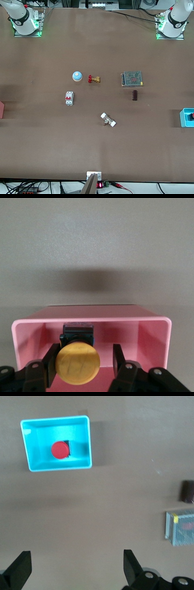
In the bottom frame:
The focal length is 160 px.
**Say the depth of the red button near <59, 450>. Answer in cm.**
Somewhere near 32.8 centimeters.

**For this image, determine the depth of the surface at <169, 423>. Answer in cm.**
Depth: 39.6 centimeters.

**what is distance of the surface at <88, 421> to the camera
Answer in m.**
Depth: 0.322 meters.

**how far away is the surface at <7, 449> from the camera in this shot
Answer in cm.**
Around 39.6 centimeters.

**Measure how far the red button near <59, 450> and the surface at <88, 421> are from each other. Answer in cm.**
Roughly 8.3 centimeters in a straight line.

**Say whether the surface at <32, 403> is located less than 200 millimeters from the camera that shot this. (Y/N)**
N

